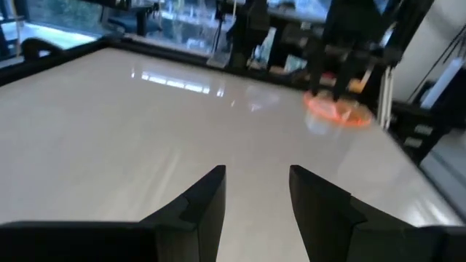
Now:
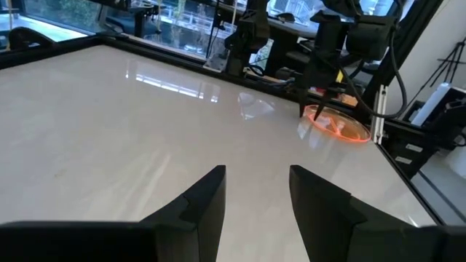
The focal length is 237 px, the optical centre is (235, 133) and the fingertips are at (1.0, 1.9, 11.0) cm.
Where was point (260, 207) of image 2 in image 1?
[264, 203]
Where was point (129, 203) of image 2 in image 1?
[145, 198]
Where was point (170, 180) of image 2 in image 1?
[181, 175]
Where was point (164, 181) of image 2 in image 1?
[177, 176]
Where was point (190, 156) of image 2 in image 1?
[199, 151]
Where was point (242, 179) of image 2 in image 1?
[247, 174]
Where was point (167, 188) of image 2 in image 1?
[179, 183]
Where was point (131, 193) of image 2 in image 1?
[146, 189]
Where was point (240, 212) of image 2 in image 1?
[244, 208]
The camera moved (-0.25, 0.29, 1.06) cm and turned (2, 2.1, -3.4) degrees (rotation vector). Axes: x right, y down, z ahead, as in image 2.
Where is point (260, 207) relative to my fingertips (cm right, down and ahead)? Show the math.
Same point in image 1: (264, 203)
Lens distortion: small
With the camera's turn undone = (264, 203) rotated by (-2, -2.1, 3.4) degrees = (251, 213)
Shift in x = 251 − 260 = -9 px, too small to triangulate
Depth ≈ 28.4 cm
Right of the camera = (x − centre x) × depth / focal length = (260 − 235) × 28.4 / 237 = 3.0 cm
Down from the camera = (y − centre y) × depth / focal length = (207 − 133) × 28.4 / 237 = 8.9 cm
From the fingertips = (right, down, depth) − fingertips = (3.0, 8.9, 28.4) − (1.0, 1.9, 11.0) = (2.0, 7.0, 17.4) cm
Is that point where the fingertips would close? no
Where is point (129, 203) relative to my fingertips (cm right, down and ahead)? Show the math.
Same point in image 1: (145, 198)
Lens distortion: small
With the camera's turn undone = (145, 198) rotated by (-2, -2.1, 3.4) degrees = (130, 202)
Shift in x = 130 − 129 = 1 px, too small to triangulate
Depth ≈ 23.8 cm
Right of the camera = (x − centre x) × depth / focal length = (129 − 235) × 23.8 / 237 = -10.6 cm
Down from the camera = (y − centre y) × depth / focal length = (203 − 133) × 23.8 / 237 = 7.0 cm
From the fingertips = (right, down, depth) − fingertips = (-10.6, 7.0, 23.8) − (1.0, 1.9, 11.0) = (-11.6, 5.1, 12.8) cm
Is that point where the fingertips would close? no
